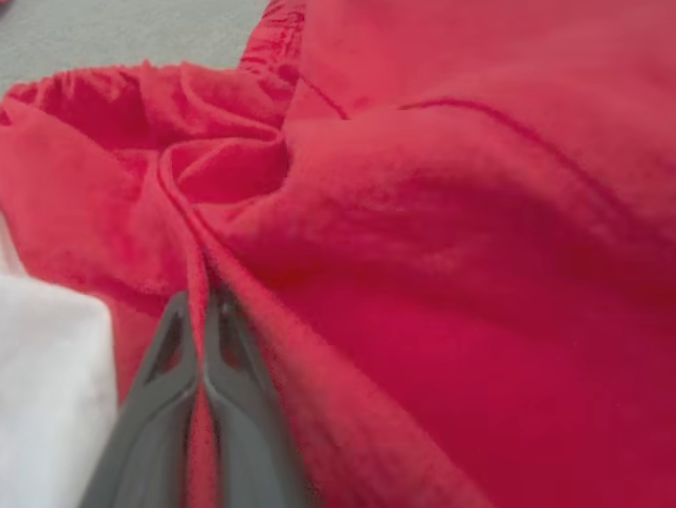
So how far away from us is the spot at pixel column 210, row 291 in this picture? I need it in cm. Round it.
10 cm from the camera.
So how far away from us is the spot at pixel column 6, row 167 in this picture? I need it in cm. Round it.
11 cm from the camera.
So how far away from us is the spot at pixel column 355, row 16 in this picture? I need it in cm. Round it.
14 cm from the camera.
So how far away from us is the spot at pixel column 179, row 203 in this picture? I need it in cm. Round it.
11 cm from the camera.
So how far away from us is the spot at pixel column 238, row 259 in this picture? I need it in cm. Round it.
10 cm from the camera.
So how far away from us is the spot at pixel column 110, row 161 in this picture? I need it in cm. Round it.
12 cm from the camera.
